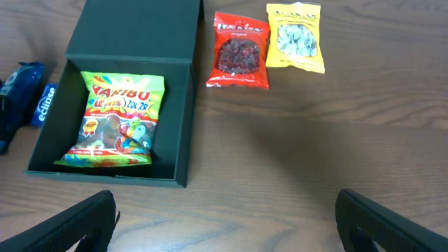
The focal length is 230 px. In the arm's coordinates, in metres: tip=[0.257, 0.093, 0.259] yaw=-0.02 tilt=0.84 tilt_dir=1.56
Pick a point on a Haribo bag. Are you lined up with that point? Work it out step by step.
Haribo bag: pixel (114, 143)
Going straight down, the gripper lands at: (222, 219)
Offset right in the picture: about -0.168 m
Offset up in the picture: about 0.106 m
Picture right, in the arm's axes = (cos(yaw), sin(yaw)) = (cos(-0.02), sin(-0.02)) = (1.000, -0.020)
Picture up, in the arm's axes = (-sin(yaw), cos(yaw)) = (0.020, 1.000)
Move = offset right * picture right + offset up * picture up = -0.168 * (1.000, -0.020) + 0.106 * (0.020, 1.000) = (-0.166, 0.109) m
Target = tip + move = (0.257, 0.093) + (-0.166, 0.109) = (0.091, 0.202) m
Length of the move = sqrt((-0.166)^2 + 0.109^2) = 0.199 m
Lined up (within 0.02 m)? 0.199 >= 0.02, so no
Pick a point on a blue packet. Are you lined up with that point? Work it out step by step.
Blue packet: pixel (36, 116)
Going straight down, the gripper lands at: (222, 219)
Offset right in the picture: about -0.315 m
Offset up in the picture: about 0.155 m
Picture right, in the arm's axes = (cos(yaw), sin(yaw)) = (cos(-0.02), sin(-0.02)) = (1.000, -0.020)
Picture up, in the arm's axes = (-sin(yaw), cos(yaw)) = (0.020, 1.000)
Move = offset right * picture right + offset up * picture up = -0.315 * (1.000, -0.020) + 0.155 * (0.020, 1.000) = (-0.312, 0.161) m
Target = tip + move = (0.257, 0.093) + (-0.312, 0.161) = (-0.055, 0.254) m
Length of the move = sqrt((-0.312)^2 + 0.161^2) = 0.351 m
Lined up (within 0.02 m)? 0.351 >= 0.02, so no
